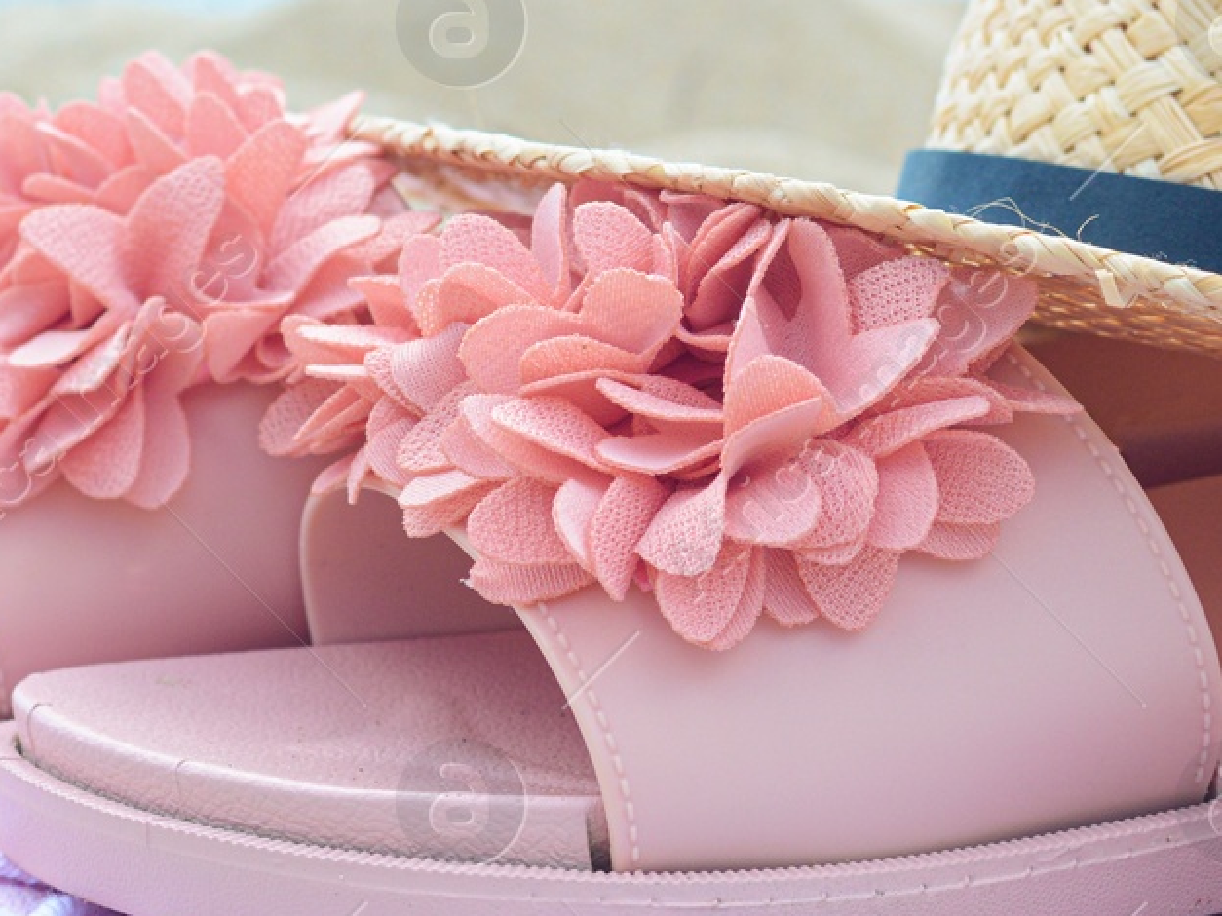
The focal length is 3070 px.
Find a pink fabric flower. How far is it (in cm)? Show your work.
Location: (681, 404)
Edge pixels: (314, 373), (1069, 410)
Span in the image = sqrt((1069 - 314)^2 + (410 - 373)^2) = 756 px
Real span: about 9.1 cm
Depth = focal length * real span / span in the image = 3070 * 9.1 / 756 = 37.0 cm
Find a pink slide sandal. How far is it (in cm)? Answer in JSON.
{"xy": [955, 663], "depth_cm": 37.1}
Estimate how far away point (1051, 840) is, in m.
0.38
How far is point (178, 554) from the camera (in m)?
0.44
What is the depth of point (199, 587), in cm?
43.8
